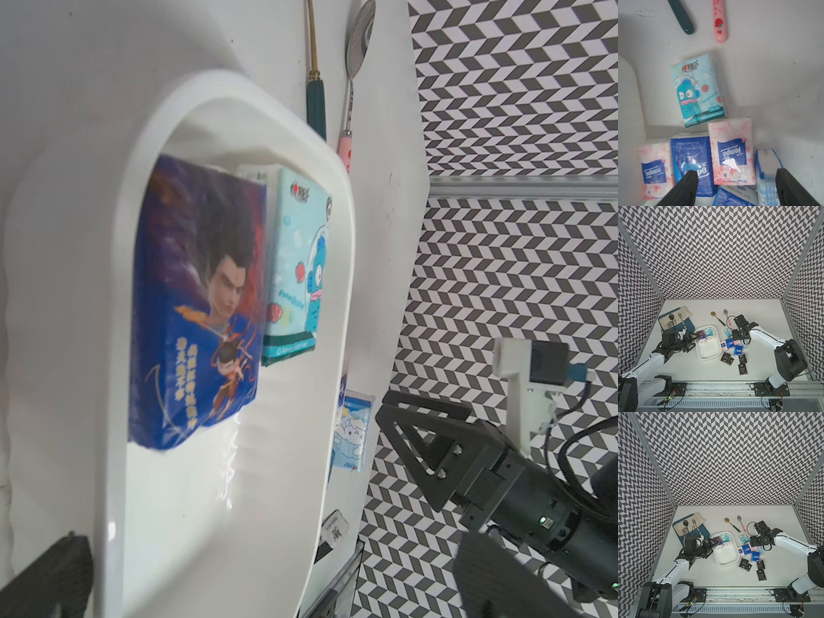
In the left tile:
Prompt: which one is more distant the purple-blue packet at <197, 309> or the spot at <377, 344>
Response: the spot at <377, 344>

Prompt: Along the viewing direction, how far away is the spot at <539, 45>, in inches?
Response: About 21.7 in.

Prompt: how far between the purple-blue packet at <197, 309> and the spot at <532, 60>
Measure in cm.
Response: They're about 63.8 cm apart.

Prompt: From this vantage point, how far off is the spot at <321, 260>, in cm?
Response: 20.6 cm, roughly.

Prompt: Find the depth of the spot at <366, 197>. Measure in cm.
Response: It's 45.4 cm away.

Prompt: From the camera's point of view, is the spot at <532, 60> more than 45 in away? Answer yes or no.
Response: No

